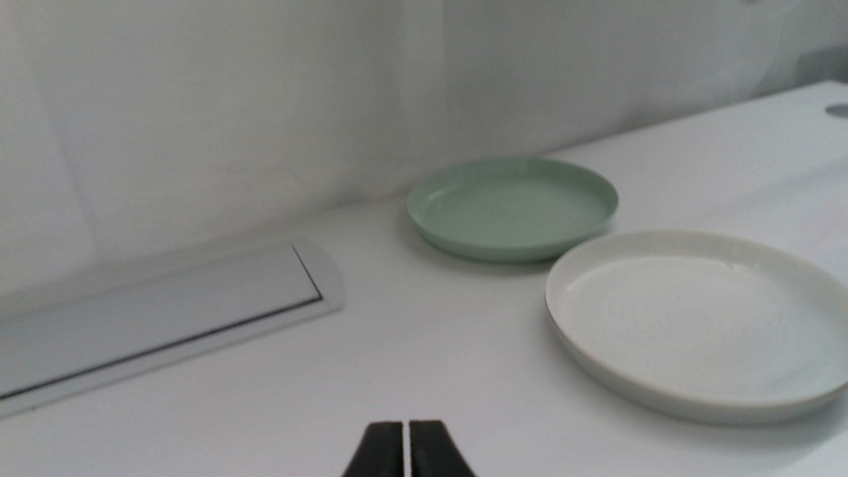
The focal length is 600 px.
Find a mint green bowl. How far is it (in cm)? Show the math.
Location: (508, 211)
Edges: (408, 210), (615, 210)
Size in pixels = 615 - 408 = 207 px
Real size ~ 17.4 cm
Depth = focal length * real size / size in pixels = 600 * 17.4 / 207 = 50.4 cm
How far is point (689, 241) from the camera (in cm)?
43.6
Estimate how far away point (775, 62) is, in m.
0.77
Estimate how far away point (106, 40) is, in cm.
41.8
